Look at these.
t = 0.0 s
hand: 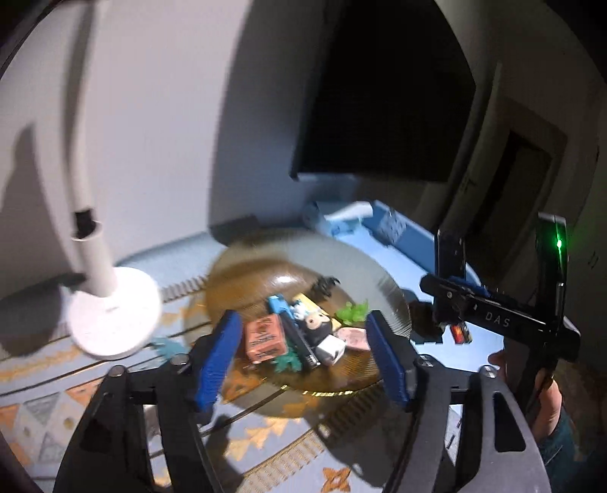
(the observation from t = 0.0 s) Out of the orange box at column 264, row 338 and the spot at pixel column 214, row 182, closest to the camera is the orange box at column 264, row 338.
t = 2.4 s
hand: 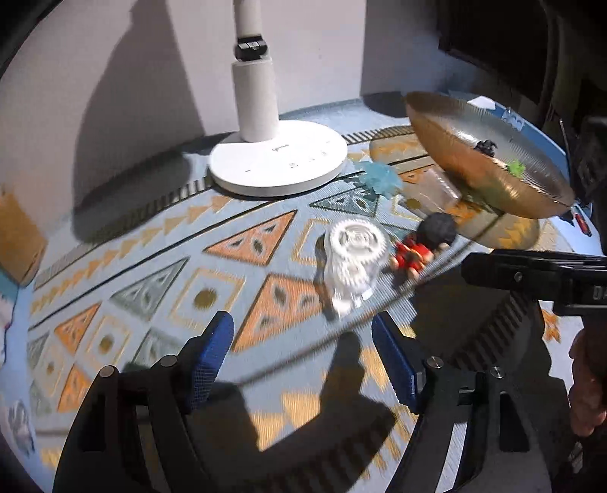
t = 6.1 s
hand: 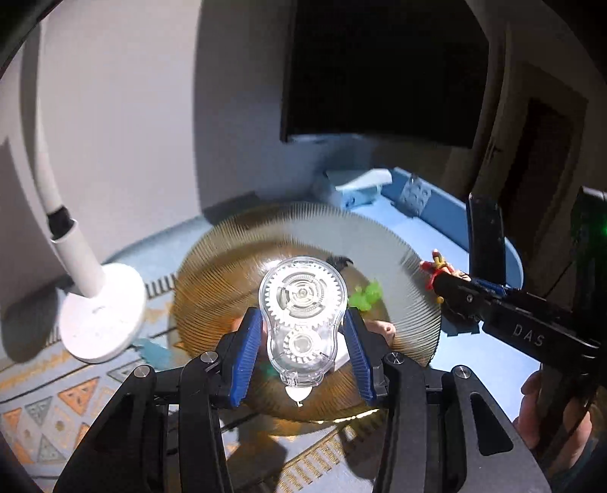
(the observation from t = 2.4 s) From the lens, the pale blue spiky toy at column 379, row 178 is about 201mm away.
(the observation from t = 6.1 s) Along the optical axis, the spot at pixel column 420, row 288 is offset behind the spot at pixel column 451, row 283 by 93mm.
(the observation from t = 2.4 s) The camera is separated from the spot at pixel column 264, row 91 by 204mm.
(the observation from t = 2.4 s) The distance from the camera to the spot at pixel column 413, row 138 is 293mm.
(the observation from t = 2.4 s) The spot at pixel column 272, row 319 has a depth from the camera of 142mm.
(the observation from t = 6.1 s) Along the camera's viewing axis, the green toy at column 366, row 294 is 268mm out.
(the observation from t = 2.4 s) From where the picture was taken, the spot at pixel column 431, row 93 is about 257mm away.
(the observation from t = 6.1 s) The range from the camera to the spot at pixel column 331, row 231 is 335mm.
